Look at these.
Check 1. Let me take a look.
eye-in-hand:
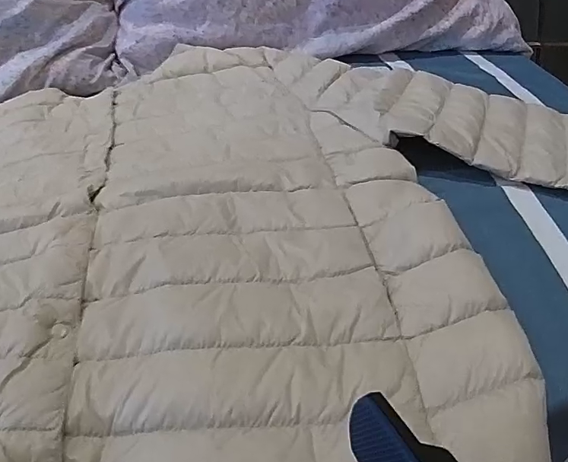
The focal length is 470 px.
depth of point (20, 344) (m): 0.243
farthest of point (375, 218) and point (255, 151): point (255, 151)
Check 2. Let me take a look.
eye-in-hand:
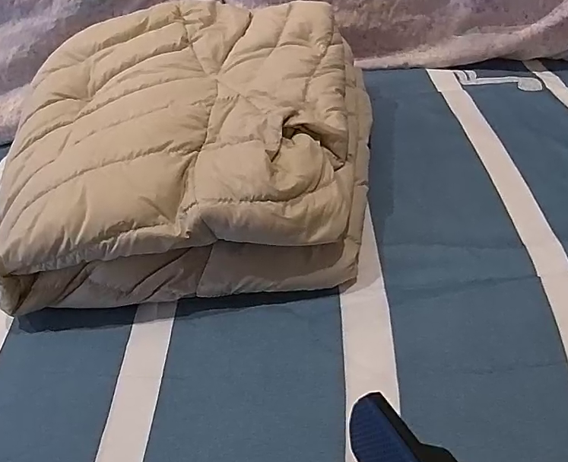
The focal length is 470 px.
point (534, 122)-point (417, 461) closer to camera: point (417, 461)
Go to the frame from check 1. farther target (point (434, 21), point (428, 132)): point (434, 21)
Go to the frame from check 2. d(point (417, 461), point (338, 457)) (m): 0.140
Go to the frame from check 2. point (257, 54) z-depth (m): 0.362
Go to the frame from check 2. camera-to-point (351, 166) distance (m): 0.304
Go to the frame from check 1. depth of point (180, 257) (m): 0.303
